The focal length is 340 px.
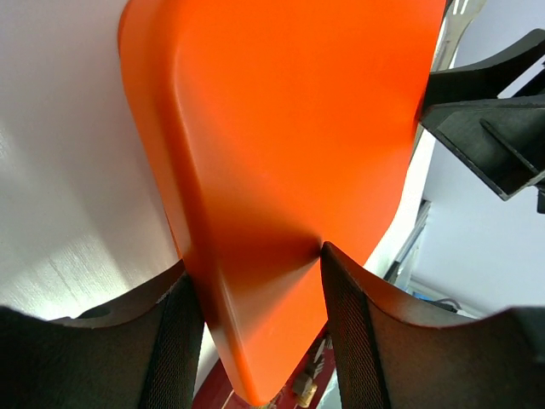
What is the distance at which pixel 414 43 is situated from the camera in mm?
165

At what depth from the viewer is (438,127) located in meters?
0.201

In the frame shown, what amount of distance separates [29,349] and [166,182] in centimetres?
4.9

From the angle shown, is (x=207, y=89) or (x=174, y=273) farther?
(x=174, y=273)

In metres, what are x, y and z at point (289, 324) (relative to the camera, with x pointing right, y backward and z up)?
(0.007, -0.146, -0.052)

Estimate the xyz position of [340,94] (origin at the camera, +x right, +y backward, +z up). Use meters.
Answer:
(0.024, -0.120, 0.040)

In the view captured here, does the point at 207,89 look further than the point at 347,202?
No

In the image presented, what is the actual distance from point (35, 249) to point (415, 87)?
201 mm

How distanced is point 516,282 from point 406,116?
835 mm

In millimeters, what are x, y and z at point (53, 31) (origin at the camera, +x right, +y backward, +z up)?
(-69, -104, 55)

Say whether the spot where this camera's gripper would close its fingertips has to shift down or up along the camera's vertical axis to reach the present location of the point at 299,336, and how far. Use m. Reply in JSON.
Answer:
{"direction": "down", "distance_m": 0.044}

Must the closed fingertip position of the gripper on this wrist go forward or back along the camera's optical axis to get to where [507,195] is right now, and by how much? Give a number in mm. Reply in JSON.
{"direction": "forward", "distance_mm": 66}

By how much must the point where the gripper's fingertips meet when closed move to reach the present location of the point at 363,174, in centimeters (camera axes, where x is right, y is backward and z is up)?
(4.7, -1.4, 3.4)

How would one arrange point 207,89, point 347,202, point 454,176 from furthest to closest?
point 454,176
point 347,202
point 207,89

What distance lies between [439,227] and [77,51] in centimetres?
90.0

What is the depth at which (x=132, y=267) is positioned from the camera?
0.160 metres

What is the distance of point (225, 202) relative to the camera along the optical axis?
0.294ft

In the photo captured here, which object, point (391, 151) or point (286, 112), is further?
point (391, 151)

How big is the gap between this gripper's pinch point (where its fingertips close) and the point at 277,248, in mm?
32

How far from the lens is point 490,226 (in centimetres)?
77.1

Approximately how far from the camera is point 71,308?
14.1 cm

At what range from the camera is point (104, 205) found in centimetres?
13.7

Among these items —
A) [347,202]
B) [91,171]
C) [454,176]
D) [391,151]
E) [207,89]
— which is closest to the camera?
[207,89]

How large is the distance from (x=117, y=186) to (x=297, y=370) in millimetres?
370

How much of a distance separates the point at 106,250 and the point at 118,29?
0.291 feet

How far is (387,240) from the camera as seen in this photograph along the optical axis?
593 mm

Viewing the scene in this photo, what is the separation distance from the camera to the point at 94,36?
11.3 cm
